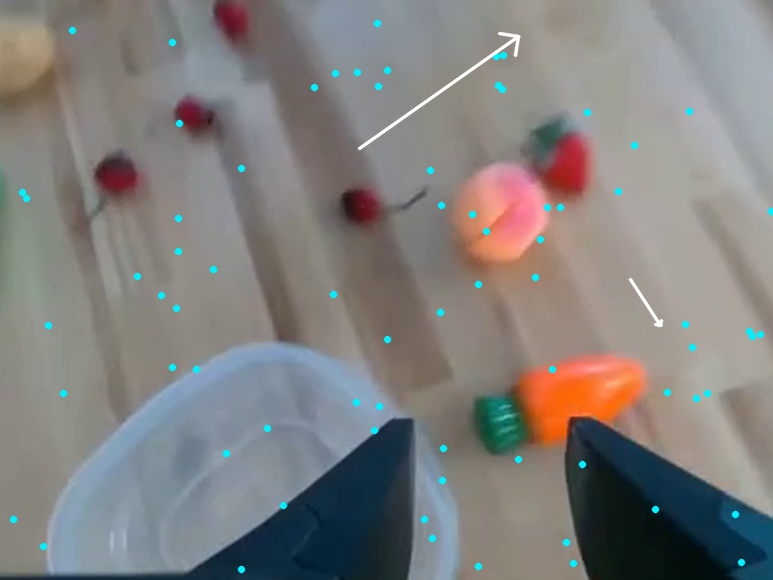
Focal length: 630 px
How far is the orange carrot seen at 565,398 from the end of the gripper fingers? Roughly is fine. 224 millimetres.
